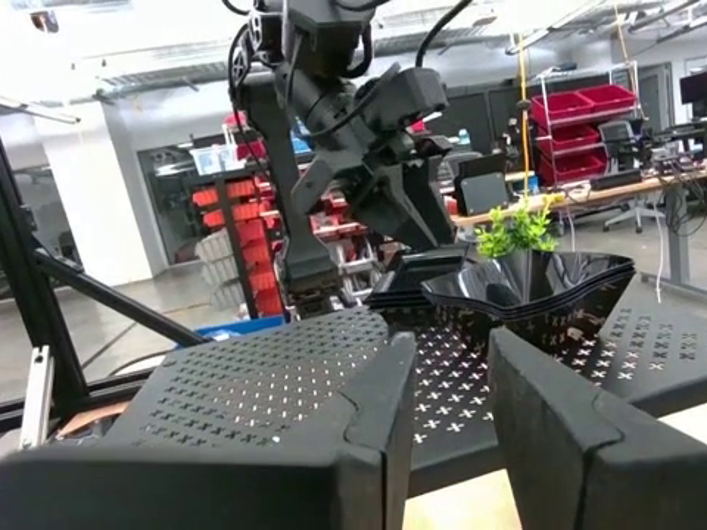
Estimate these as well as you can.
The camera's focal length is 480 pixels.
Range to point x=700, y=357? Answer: The depth is 7.9 inches.
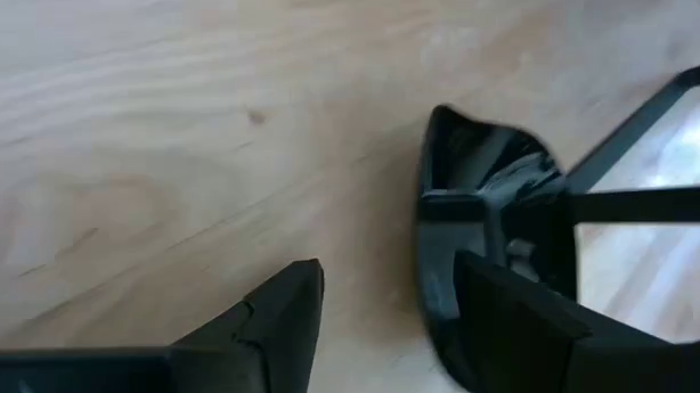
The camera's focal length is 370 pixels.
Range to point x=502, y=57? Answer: The depth is 6.5 inches.
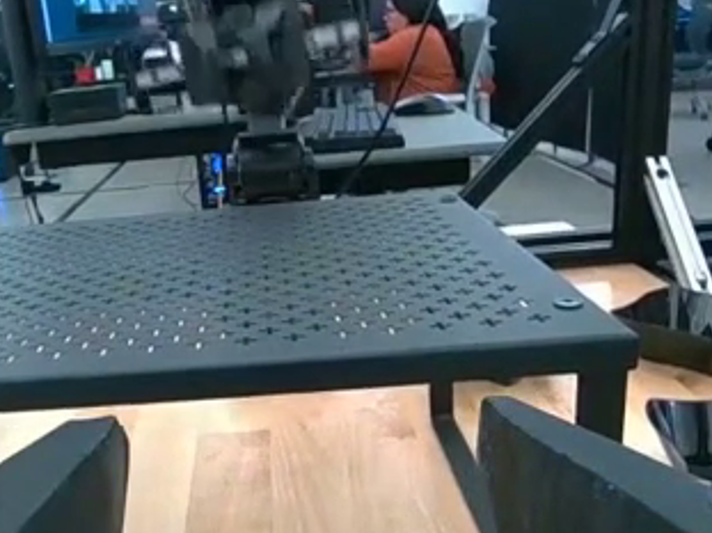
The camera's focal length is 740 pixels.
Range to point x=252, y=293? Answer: The depth is 11.6 inches.
